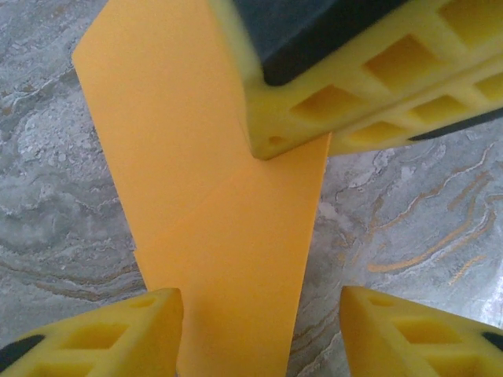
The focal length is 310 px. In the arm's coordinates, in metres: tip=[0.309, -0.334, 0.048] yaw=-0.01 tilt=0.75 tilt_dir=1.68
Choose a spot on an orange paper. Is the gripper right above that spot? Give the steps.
Orange paper: at (213, 236)
Spot straight below the gripper: (259, 304)
Offset right in the picture ≈ -0.014 m
Offset up in the picture ≈ 0.021 m
Picture right, in the arm's axes = (cos(yaw), sin(yaw)) = (cos(-0.01), sin(-0.01)) = (1.000, -0.010)
Picture up, in the arm's axes = (-sin(yaw), cos(yaw)) = (0.010, 1.000)
Move = offset right × picture right + offset up × picture up = -0.014 × (1.000, -0.010) + 0.021 × (0.010, 1.000) = (-0.014, 0.021) m
Goal = tip + move = (0.309, -0.334) + (-0.014, 0.021) = (0.295, -0.313) m
Distance to move = √((-0.014)² + 0.021²) = 0.025 m
Lined up (within 0.02 m)? 0.025 ≥ 0.02, so no
